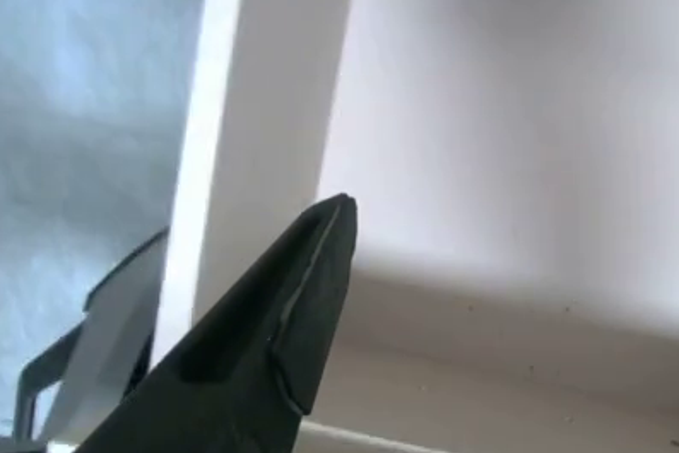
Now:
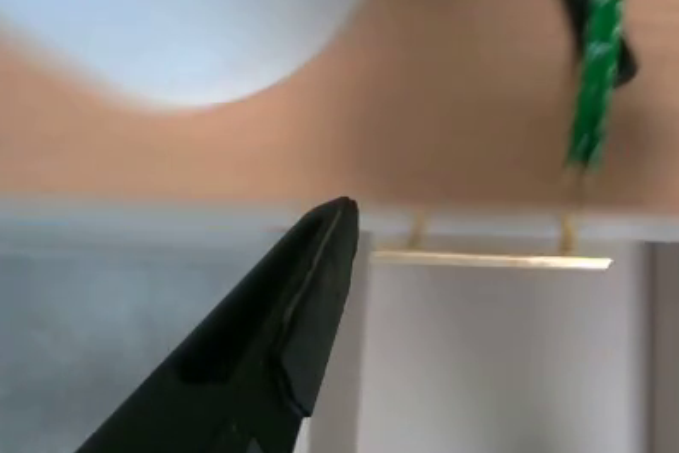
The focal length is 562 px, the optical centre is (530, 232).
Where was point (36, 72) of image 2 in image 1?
out of view
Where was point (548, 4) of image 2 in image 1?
out of view
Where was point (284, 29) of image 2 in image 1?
out of view
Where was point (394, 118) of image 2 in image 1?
out of view
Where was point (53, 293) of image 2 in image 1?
out of view
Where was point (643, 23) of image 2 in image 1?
out of view
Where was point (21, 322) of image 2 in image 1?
out of view
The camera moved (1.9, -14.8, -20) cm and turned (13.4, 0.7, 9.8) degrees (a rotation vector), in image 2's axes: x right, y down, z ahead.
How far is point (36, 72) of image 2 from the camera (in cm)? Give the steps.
Match in image 1: out of view, so can't triangulate
Depth ≈ 24.7 cm
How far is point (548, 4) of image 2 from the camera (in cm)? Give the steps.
Match in image 1: out of view, so can't triangulate
Depth ≈ 25.0 cm
